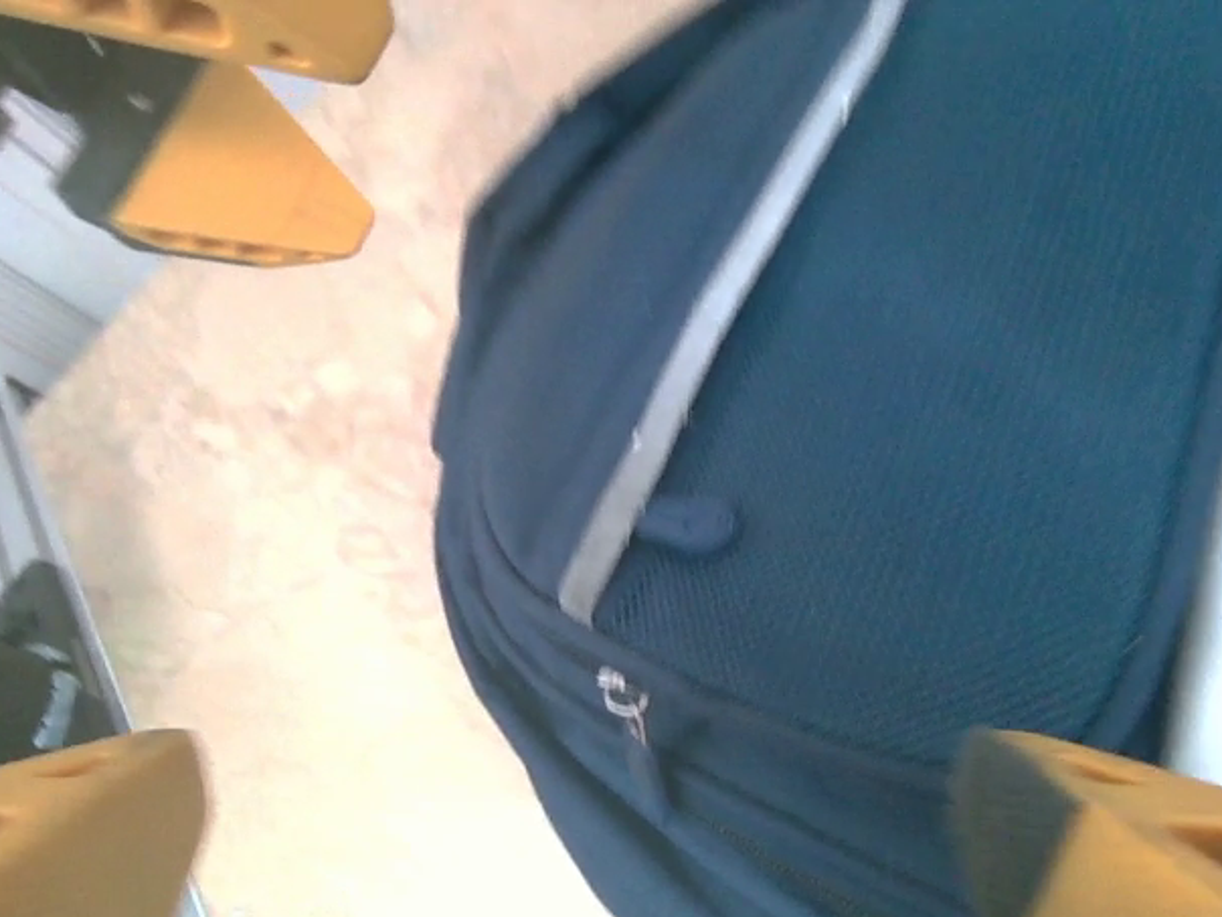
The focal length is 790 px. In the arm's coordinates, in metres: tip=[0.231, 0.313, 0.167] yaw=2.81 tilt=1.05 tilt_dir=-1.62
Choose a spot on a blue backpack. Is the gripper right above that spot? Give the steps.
Blue backpack: at (834, 409)
Where the gripper would land: (746, 837)
Offset right in the image ≈ 0.029 m
Offset up in the image ≈ 0.084 m
Image right, in the arm's axes = (cos(yaw), sin(yaw)) = (cos(2.81), sin(2.81)) = (-0.946, 0.326)
Image up, in the arm's axes = (-sin(yaw), cos(yaw)) = (-0.326, -0.946)
Move = offset right × image right + offset up × image up = 0.029 × (-0.946, 0.326) + 0.084 × (-0.326, -0.946) = (-0.055, -0.070) m
Goal = tip + move = (0.231, 0.313) + (-0.055, -0.070) = (0.176, 0.243) m
Length of the move = √((-0.055)² + (-0.070)²) = 0.089 m
Lined up (within 0.02 m)? 0.089 ≥ 0.02, so no
